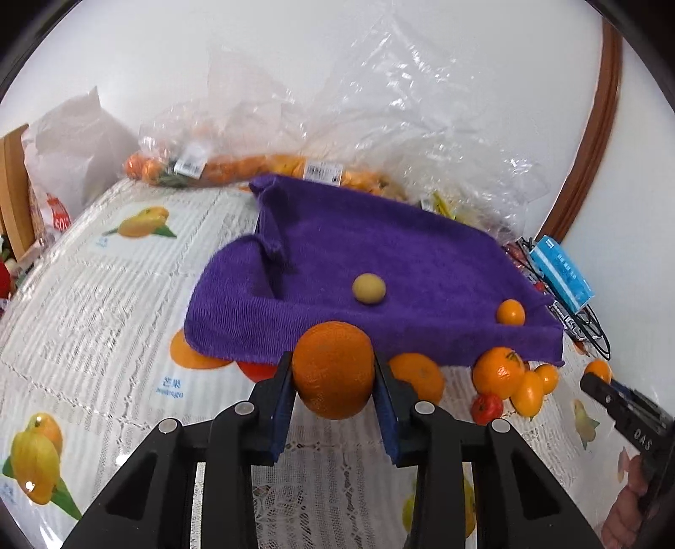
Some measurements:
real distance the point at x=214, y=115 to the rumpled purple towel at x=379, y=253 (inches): 9.9
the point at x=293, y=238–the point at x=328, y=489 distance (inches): 8.3
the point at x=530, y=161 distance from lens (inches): 8.1
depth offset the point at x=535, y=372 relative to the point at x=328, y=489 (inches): 2.6
